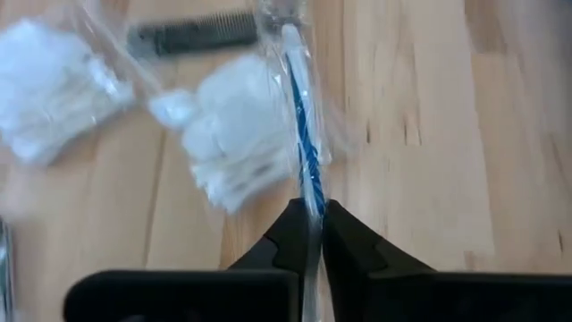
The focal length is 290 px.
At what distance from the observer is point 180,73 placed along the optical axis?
0.20m

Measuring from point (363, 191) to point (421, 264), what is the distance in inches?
5.06

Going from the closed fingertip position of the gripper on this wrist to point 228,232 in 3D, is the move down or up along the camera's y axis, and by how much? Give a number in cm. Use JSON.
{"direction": "down", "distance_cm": 2.5}

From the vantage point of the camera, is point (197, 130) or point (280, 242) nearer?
point (280, 242)

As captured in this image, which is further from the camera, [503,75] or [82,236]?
[503,75]

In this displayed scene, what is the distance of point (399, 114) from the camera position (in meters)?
0.20

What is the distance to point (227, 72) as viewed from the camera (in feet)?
0.60

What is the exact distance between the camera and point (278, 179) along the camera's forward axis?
0.18 m

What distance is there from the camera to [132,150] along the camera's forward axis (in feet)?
0.62

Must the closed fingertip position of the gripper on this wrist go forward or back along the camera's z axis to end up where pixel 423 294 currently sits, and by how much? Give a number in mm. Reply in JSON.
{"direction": "back", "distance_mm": 70}

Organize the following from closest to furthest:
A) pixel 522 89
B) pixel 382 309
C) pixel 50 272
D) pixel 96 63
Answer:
pixel 382 309 < pixel 50 272 < pixel 96 63 < pixel 522 89

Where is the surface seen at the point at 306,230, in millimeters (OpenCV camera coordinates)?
(6, 19, 80)

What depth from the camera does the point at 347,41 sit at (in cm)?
21.7

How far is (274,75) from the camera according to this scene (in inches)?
7.34

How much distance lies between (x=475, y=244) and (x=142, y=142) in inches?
8.88

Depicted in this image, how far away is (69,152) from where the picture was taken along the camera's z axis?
0.19 metres

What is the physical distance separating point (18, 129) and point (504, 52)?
13.37 inches

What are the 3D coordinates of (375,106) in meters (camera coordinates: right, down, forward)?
(0.063, -0.039, 0.204)

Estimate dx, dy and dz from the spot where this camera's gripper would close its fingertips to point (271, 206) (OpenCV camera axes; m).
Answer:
(-0.020, 0.009, 0.075)

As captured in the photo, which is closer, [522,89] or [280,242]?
[280,242]

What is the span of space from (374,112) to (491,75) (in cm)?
9.7

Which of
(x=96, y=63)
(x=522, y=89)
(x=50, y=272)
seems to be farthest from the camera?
(x=522, y=89)

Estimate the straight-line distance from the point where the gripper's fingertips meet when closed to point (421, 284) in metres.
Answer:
0.07

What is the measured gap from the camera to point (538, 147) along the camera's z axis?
0.666 feet

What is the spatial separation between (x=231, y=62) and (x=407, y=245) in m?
0.17

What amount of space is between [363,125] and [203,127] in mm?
106

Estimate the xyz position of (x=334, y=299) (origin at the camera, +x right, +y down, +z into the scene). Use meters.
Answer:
(0.014, 0.039, 0.083)
